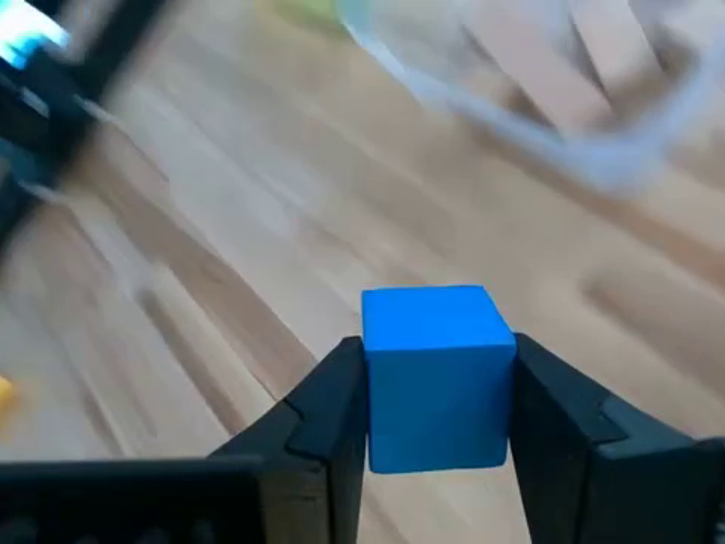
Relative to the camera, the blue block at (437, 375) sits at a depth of 92 mm.
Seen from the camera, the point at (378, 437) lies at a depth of 97 mm.
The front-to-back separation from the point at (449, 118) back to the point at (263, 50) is 106 mm.
